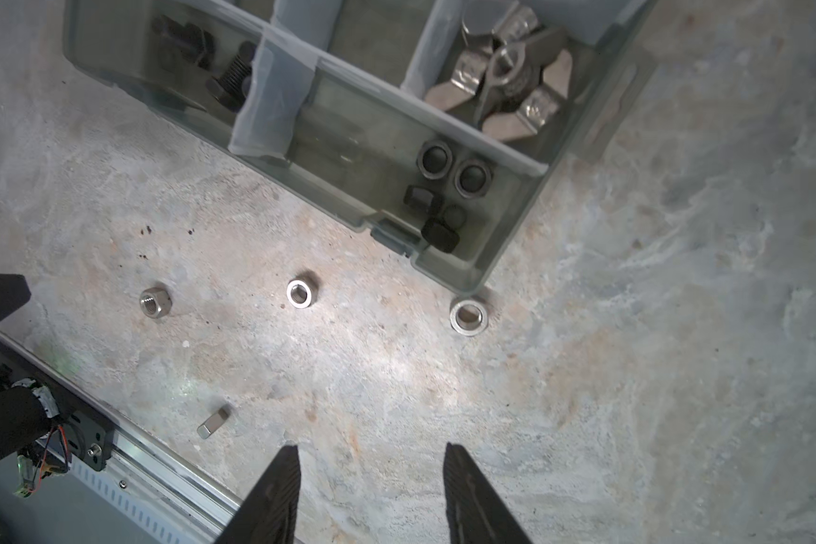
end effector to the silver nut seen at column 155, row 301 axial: 0.191 meters
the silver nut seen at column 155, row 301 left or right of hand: left
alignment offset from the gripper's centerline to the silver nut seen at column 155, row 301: left by 0.191 meters, down by 0.055 meters
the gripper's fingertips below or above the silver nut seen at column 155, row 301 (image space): below
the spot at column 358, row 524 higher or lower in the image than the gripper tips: lower
